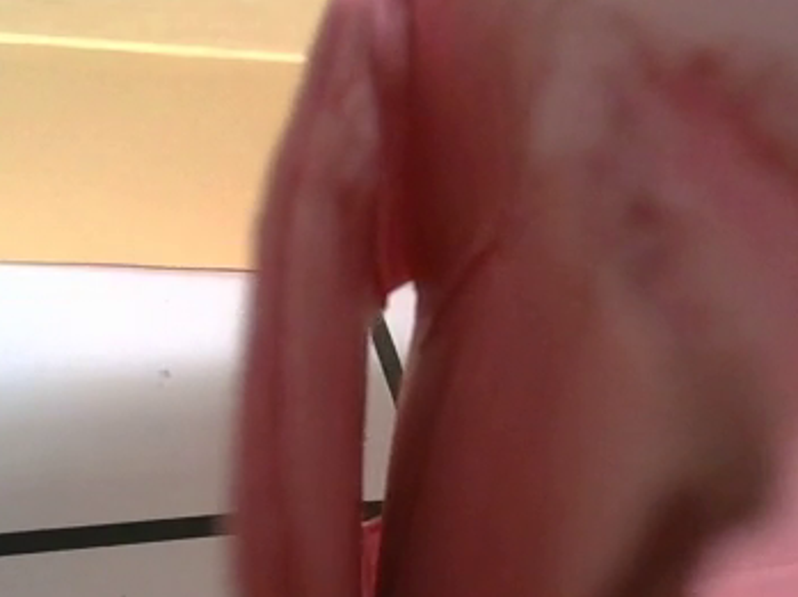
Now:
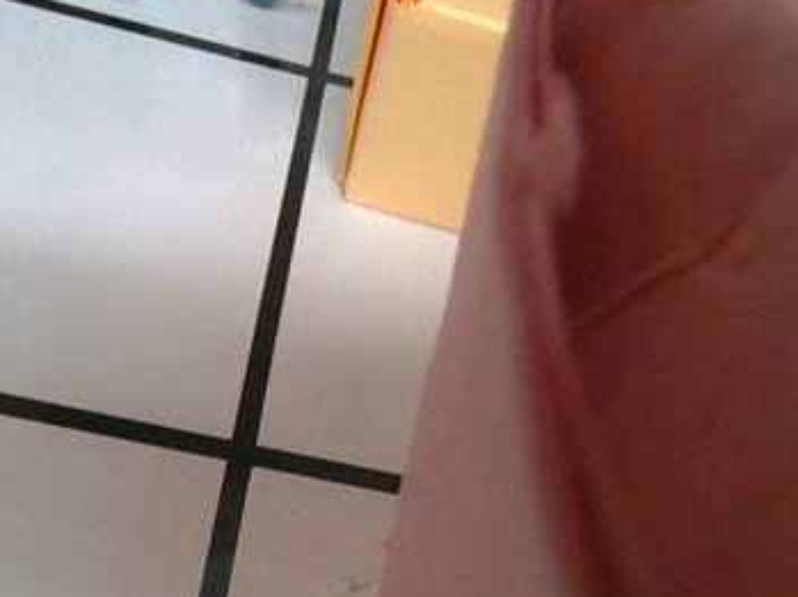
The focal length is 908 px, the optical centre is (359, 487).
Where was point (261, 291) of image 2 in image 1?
out of view
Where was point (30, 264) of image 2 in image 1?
out of view
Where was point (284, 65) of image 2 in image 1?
out of view
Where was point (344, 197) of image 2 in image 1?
out of view
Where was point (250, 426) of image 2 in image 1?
out of view
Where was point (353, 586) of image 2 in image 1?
out of view
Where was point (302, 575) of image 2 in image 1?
out of view
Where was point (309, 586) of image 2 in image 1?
out of view
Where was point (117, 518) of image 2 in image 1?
out of view
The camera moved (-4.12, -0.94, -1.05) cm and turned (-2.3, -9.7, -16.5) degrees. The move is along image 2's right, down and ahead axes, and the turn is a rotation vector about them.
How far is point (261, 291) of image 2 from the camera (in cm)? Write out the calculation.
In image 1: out of view, so can't triangulate
Depth by eye ≈ 15.8 cm
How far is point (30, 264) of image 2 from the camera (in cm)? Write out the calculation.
In image 1: out of view, so can't triangulate
Depth by eye ≈ 15.0 cm
